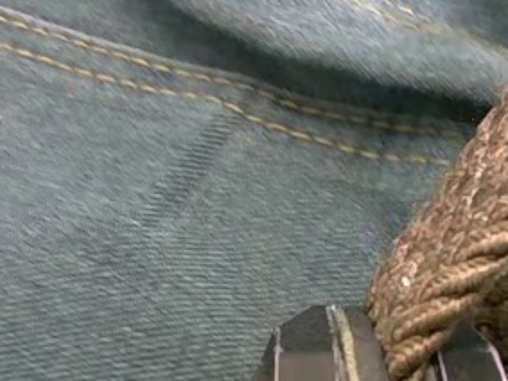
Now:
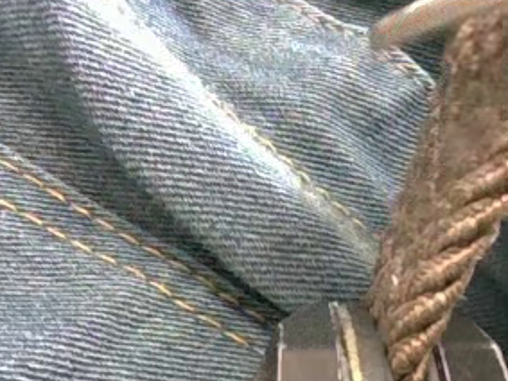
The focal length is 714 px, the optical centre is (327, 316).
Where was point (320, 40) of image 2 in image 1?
out of view
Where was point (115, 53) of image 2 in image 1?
out of view
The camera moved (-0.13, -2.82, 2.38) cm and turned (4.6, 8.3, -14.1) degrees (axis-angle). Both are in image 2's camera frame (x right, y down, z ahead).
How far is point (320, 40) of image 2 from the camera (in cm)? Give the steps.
In image 1: out of view, so can't triangulate
Depth ~ 13.3 cm
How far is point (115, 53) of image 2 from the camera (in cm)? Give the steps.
In image 1: out of view, so can't triangulate
Depth ~ 11.5 cm
